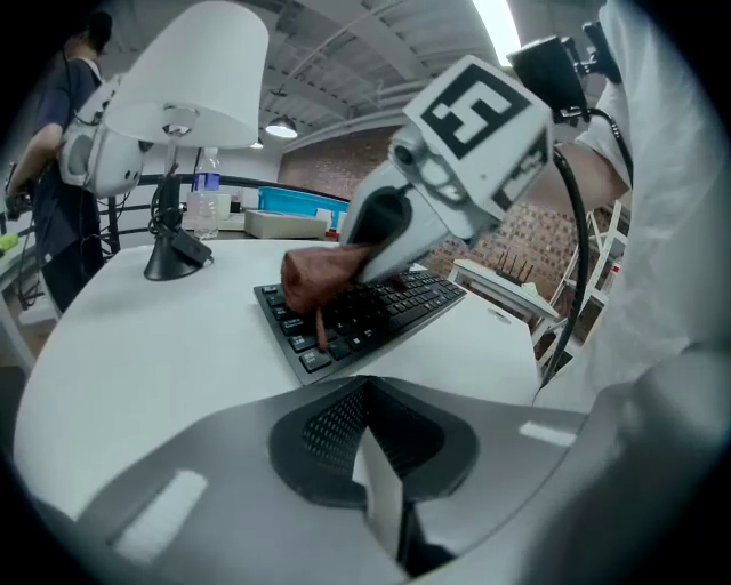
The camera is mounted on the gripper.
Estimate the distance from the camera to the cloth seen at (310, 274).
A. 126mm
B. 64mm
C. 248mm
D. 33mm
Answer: A.
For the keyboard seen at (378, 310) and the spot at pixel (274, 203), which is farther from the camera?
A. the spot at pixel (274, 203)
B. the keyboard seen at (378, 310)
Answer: A.
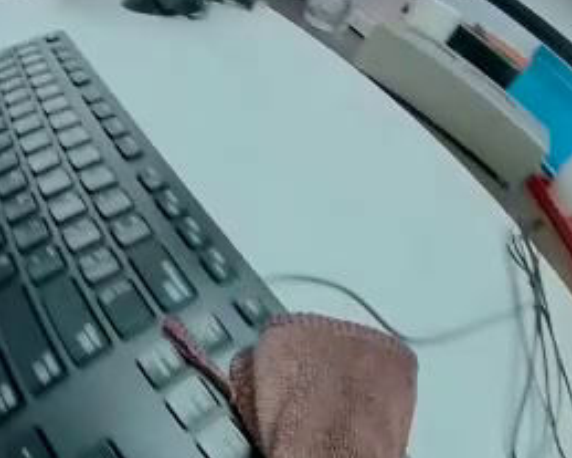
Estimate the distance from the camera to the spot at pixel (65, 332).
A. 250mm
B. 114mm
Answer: B.
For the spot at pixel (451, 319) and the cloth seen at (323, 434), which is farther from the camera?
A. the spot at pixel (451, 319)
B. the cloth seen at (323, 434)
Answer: A.
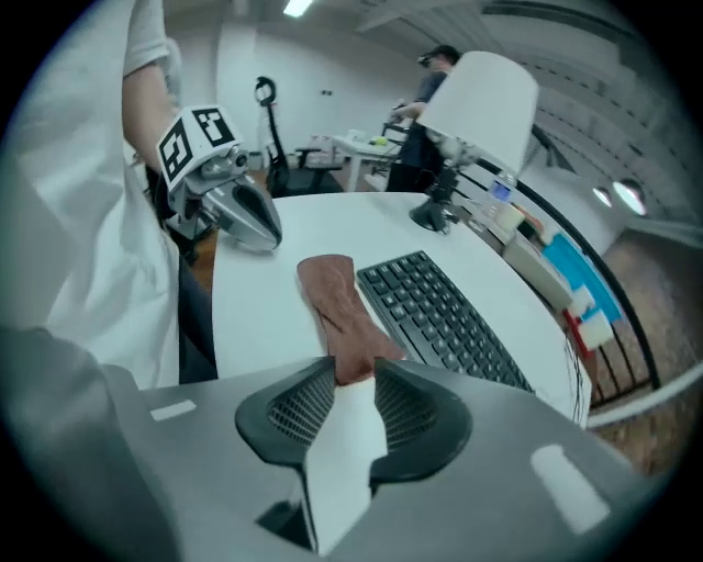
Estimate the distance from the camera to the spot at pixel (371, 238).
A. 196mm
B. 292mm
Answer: B.
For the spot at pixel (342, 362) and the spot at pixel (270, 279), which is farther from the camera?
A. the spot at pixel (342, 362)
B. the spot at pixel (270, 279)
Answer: B.
